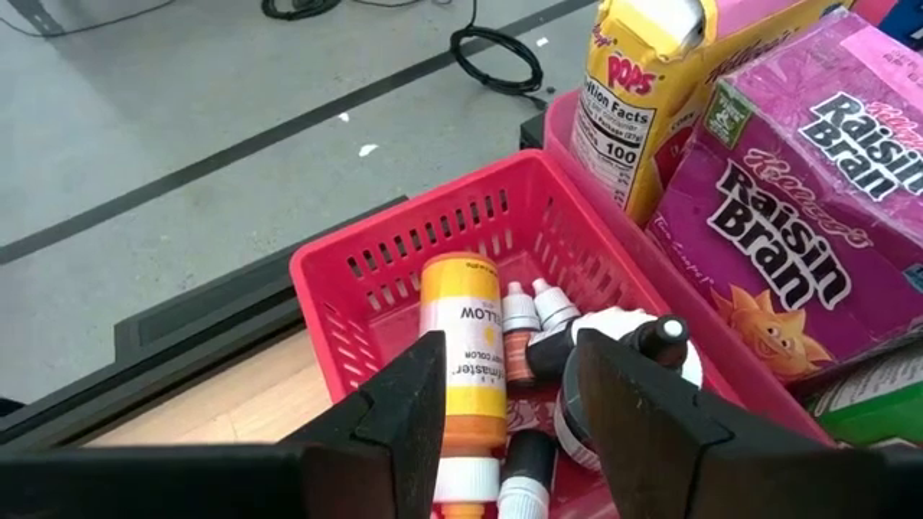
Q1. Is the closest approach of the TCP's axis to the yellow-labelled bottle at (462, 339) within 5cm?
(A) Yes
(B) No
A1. A

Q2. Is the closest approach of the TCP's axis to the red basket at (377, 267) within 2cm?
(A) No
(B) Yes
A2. A

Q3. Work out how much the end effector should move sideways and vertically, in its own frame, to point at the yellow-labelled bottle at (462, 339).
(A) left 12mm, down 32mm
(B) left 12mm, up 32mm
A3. A

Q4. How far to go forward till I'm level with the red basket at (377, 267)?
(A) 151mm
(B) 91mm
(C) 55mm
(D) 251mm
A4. B

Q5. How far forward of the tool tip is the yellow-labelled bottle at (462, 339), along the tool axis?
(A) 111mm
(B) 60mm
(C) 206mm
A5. B

